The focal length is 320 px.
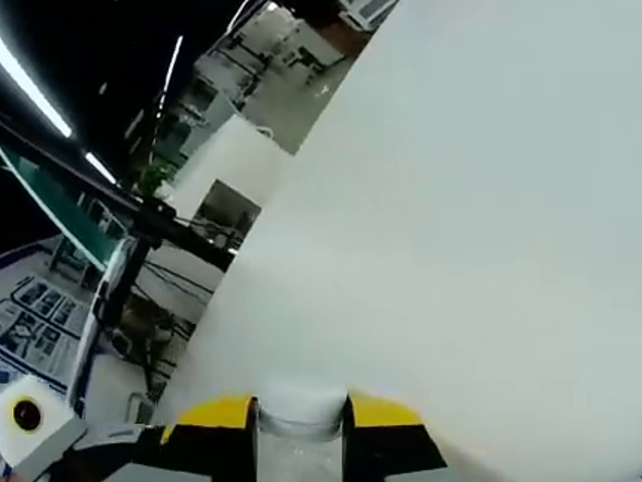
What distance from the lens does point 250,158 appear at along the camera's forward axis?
1.77 metres

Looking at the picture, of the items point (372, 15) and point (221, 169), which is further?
point (372, 15)

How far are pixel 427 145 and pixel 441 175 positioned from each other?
4.4 centimetres

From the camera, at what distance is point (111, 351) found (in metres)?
2.64

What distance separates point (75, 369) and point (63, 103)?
4577mm

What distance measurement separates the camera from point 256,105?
4.43 metres

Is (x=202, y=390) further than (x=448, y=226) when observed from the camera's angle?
Yes

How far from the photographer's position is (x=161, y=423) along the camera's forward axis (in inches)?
13.63

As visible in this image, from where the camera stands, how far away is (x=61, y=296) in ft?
9.50

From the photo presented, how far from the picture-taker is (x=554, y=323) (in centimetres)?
11.1

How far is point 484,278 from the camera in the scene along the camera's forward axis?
6.01 inches

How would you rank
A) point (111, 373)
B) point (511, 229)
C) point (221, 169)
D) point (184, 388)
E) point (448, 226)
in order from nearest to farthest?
point (511, 229) → point (448, 226) → point (184, 388) → point (221, 169) → point (111, 373)

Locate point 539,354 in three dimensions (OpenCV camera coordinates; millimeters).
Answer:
(99, 49, 109)

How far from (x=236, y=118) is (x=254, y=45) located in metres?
3.27

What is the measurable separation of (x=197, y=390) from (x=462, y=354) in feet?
1.01

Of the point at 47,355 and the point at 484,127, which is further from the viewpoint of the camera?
the point at 47,355

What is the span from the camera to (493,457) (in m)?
0.10

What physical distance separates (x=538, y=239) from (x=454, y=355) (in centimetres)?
7.5

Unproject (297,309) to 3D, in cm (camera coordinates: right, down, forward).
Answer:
(-1.9, 5.9, 26.4)

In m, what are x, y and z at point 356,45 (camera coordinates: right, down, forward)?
(0.414, -2.076, 2.870)

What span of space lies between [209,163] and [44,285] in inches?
126.90

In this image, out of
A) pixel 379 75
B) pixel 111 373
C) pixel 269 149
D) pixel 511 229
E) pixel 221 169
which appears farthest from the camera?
pixel 111 373

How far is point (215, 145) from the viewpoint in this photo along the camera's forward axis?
5.503 ft
